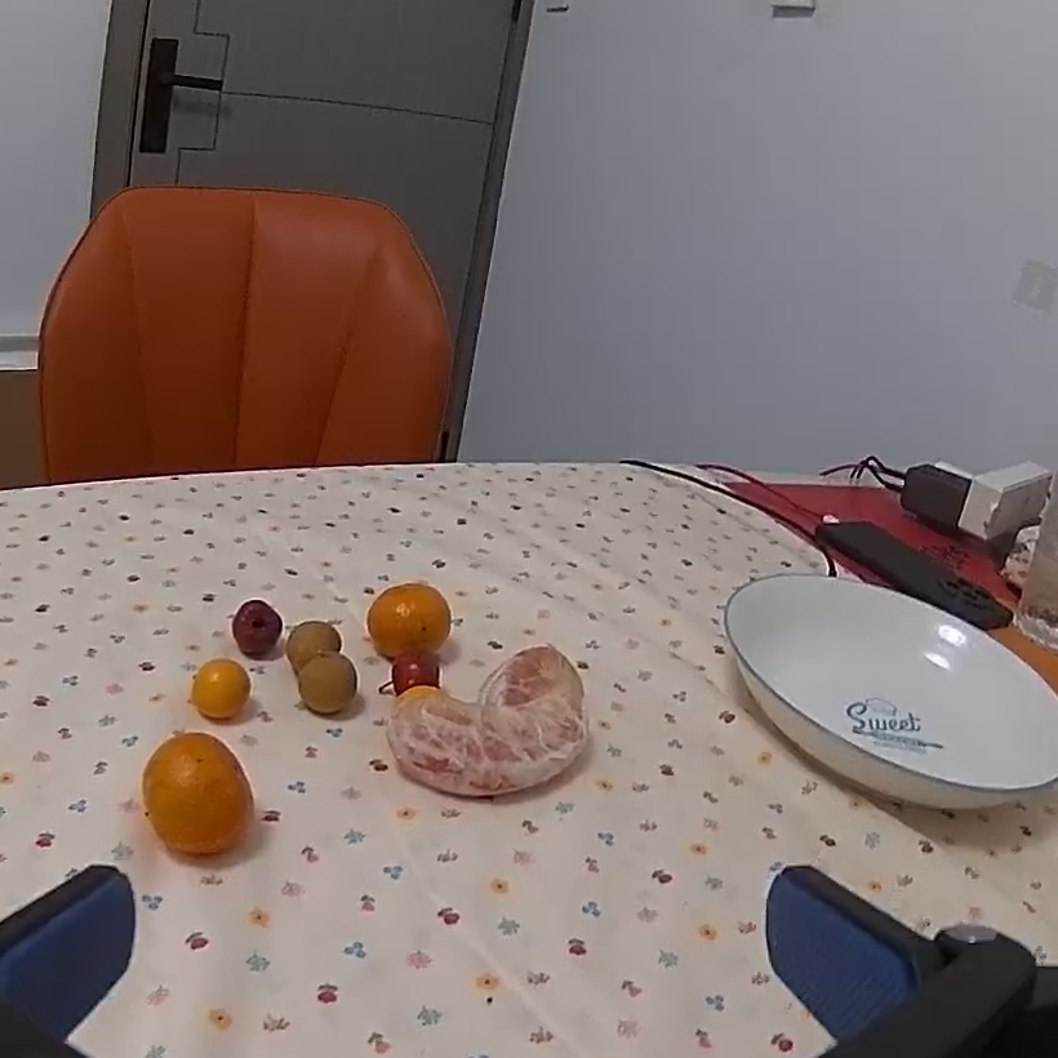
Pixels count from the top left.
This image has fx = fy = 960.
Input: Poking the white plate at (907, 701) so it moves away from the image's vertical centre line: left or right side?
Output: Left
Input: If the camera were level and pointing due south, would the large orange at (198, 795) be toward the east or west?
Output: East
